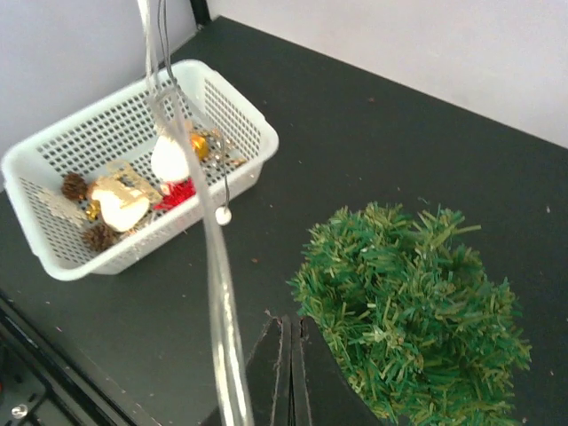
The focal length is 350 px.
Need depth of the spot at pixel [561, 187] from the camera.
=> 55.1 cm
Please tell me the depth of the spot at pixel [29, 52] as seen from the camera.
=> 59.5 cm
how far past the spot at pixel [315, 188] is the spot at pixel [249, 21], depth-wise
=> 22.5 cm
